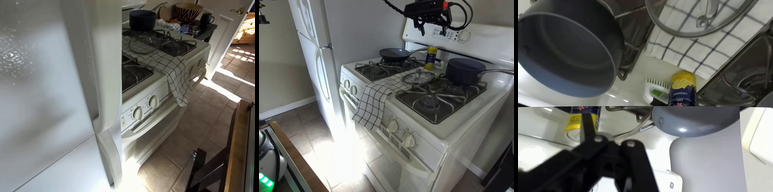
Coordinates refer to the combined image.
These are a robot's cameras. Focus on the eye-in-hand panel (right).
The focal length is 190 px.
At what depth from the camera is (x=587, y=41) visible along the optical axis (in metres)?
0.379

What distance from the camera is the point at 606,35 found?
287 millimetres

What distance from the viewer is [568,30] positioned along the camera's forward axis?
368mm

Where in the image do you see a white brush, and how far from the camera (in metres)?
[657, 90], 0.462 metres

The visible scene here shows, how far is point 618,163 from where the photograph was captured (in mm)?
90

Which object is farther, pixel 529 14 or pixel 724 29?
pixel 724 29

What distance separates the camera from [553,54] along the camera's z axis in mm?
381

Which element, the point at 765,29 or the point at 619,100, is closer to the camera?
the point at 765,29

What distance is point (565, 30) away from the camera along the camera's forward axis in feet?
1.204

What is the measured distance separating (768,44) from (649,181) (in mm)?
386

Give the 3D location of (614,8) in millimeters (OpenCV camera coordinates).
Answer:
(-52, -148, 327)

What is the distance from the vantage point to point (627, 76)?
46.1cm

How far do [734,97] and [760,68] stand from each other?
3.66 inches

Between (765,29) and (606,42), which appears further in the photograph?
(765,29)

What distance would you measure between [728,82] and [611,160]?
0.412m

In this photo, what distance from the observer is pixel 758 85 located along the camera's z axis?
1.447ft

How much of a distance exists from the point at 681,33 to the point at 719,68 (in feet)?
0.422

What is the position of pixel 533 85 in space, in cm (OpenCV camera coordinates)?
(-25.7, -2.3, 43.2)
